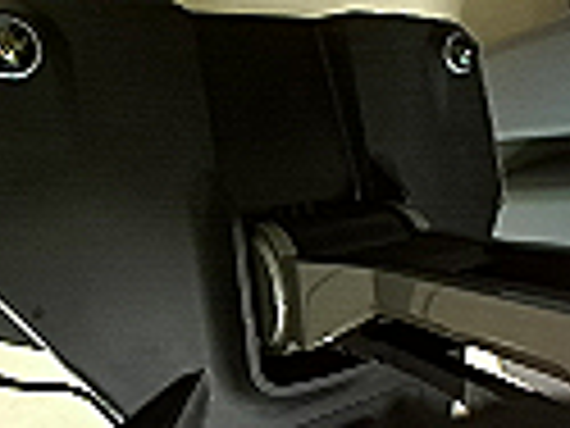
Prompt: Of the spot at pixel [271, 366] and the spot at pixel [362, 302], which has the smaller depth?
Response: spot at pixel [362, 302]

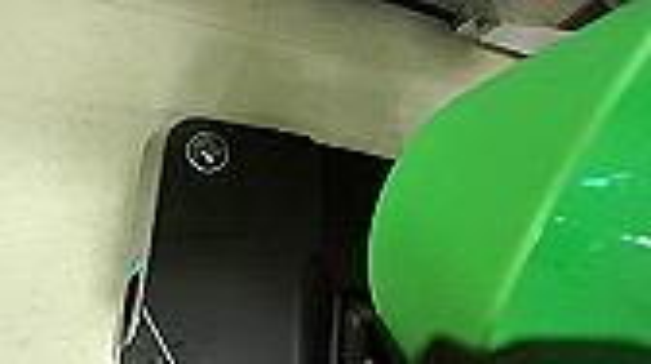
Prompt: Of the spot at pixel [501, 218] and the spot at pixel [401, 207], which has the smaller depth?
Response: spot at pixel [501, 218]

